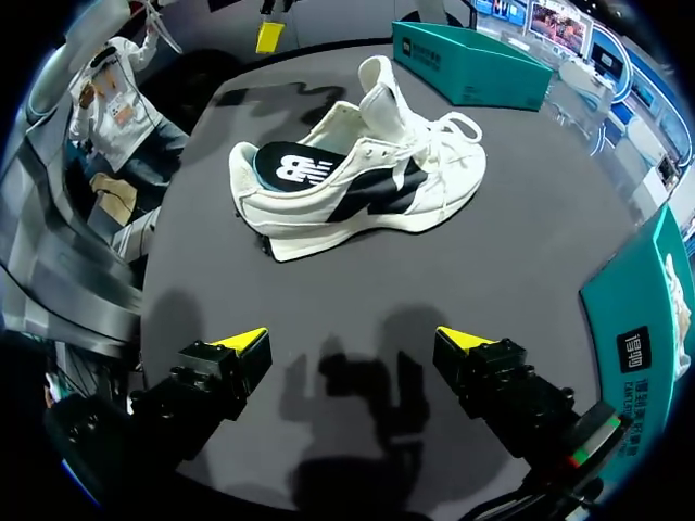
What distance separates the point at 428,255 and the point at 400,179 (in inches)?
3.41

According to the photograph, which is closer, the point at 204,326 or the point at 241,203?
the point at 241,203

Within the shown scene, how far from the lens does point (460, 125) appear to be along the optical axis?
0.339 meters

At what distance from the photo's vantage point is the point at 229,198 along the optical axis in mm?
305

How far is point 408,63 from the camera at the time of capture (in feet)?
1.516

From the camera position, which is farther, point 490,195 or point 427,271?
point 490,195

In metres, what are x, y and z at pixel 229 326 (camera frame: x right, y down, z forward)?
(-0.134, 0.084, 0.218)

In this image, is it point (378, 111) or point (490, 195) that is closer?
point (378, 111)

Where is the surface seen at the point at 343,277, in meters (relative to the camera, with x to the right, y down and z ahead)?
(-0.009, 0.028, 0.233)

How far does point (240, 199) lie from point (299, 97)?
0.406m

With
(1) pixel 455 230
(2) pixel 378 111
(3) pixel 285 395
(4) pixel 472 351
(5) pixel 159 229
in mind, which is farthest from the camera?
(5) pixel 159 229

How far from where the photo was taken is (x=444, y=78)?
0.357 metres

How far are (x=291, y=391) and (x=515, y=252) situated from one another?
28.5 centimetres

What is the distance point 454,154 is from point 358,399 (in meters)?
0.259

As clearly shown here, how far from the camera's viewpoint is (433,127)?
19.1 cm

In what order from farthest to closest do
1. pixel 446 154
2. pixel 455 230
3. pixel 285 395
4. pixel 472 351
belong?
pixel 455 230 → pixel 446 154 → pixel 285 395 → pixel 472 351

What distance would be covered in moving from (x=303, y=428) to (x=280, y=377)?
5.7 centimetres

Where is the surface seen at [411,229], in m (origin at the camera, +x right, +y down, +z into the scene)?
(0.062, -0.022, 0.239)

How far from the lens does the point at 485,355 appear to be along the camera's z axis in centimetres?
6.7

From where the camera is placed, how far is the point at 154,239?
291mm

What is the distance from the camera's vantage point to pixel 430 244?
23.9 cm

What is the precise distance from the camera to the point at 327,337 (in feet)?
0.677

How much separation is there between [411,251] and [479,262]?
0.079 m
